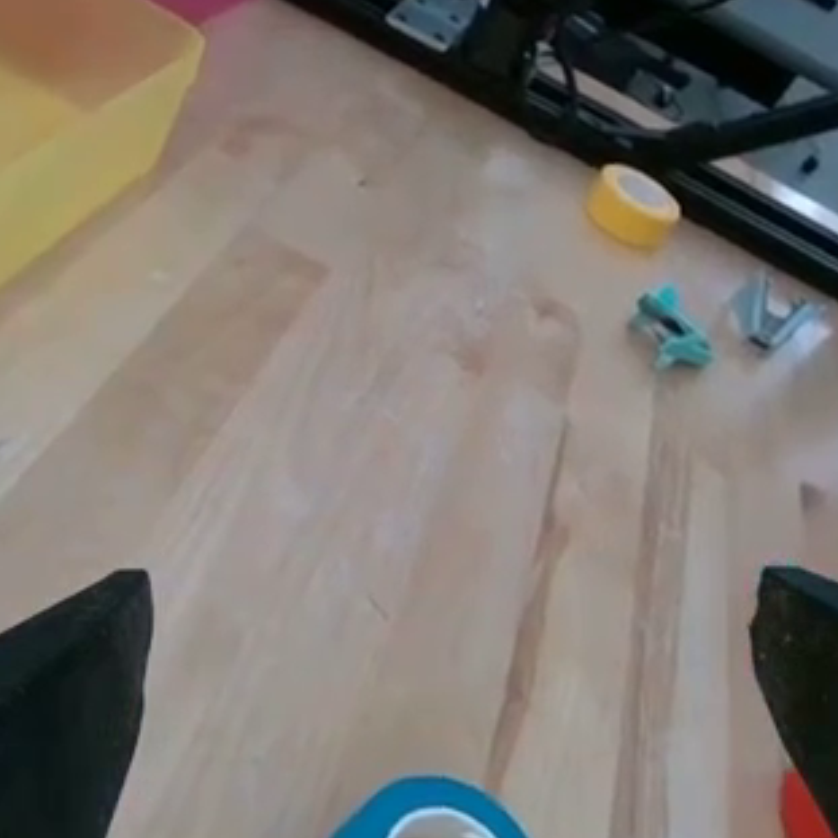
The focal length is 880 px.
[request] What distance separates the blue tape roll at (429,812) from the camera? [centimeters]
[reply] 24.7
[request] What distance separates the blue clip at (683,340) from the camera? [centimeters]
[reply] 49.8
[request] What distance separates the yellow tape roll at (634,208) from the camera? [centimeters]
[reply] 57.3
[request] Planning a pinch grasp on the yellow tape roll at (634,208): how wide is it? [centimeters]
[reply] 5.9
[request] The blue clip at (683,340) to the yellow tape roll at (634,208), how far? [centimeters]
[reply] 12.1
